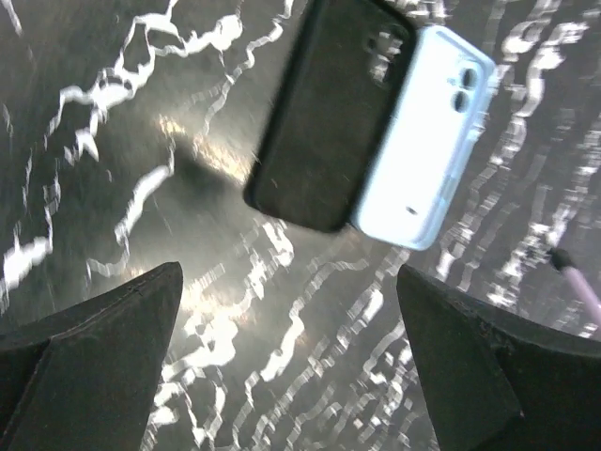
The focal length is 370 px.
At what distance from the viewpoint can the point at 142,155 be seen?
0.652 feet

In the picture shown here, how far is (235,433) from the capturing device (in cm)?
28.0

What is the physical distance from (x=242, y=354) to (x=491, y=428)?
8.01 inches

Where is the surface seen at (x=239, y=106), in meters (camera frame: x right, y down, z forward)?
(-0.031, -0.071, 0.214)

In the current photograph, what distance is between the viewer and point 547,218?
0.376 metres

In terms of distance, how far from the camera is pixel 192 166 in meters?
0.212

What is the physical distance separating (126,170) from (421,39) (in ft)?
0.681

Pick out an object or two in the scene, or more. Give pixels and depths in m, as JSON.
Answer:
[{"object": "light blue phone case", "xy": [423, 132], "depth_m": 0.270}, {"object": "black slab", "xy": [329, 113], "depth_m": 0.236}]

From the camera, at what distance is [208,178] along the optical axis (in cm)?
21.7

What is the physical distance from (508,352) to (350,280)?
21.1cm

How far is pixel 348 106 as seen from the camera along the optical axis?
240 millimetres

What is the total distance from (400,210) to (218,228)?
0.139 meters

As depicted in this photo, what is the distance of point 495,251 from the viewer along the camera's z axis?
0.353 metres

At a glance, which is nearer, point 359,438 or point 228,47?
point 228,47

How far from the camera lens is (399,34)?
0.793 feet

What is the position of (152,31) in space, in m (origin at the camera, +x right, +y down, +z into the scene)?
(-0.072, -0.100, 0.185)

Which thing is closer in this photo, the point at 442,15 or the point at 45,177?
the point at 45,177

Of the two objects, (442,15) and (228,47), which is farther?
(442,15)
